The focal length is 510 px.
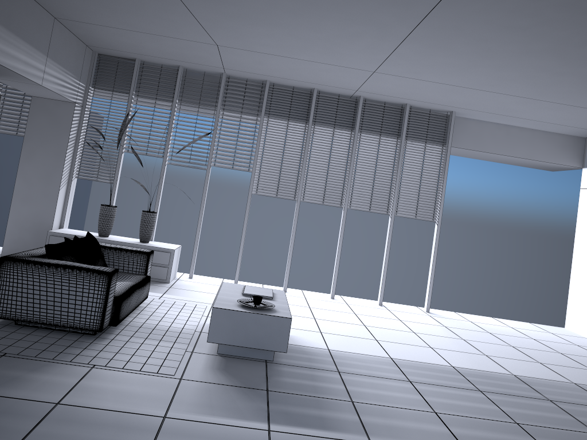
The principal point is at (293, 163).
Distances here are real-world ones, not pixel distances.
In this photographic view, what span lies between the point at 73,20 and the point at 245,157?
2.93m

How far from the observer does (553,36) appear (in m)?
4.33

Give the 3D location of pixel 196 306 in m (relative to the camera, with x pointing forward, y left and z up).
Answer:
(5.63, 1.08, -1.59)

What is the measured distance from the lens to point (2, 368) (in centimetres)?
321

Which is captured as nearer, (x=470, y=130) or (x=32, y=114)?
(x=32, y=114)

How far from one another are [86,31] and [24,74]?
1.17 m

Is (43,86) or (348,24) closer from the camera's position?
(348,24)

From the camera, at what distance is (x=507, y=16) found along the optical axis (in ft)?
13.4

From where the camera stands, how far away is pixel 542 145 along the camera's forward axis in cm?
812

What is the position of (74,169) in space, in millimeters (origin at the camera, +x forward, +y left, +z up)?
(7306, 3162, -79)

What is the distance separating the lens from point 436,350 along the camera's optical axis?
17.6 ft

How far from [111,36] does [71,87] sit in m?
0.96

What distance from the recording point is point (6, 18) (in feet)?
16.4

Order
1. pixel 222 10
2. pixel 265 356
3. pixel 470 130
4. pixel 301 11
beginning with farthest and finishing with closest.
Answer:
1. pixel 470 130
2. pixel 222 10
3. pixel 301 11
4. pixel 265 356

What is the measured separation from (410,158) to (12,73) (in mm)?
5418

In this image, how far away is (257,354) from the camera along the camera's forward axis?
4.16 metres

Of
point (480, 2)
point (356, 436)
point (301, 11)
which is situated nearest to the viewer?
point (356, 436)

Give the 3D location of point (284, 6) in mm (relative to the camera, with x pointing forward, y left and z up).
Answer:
(4579, 81, 1426)

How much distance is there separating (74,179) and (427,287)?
5.46 metres

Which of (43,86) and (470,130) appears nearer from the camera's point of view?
(43,86)

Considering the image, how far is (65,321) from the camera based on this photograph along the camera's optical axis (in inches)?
157

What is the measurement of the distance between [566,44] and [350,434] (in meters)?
3.67

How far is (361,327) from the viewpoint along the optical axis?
5.88 meters
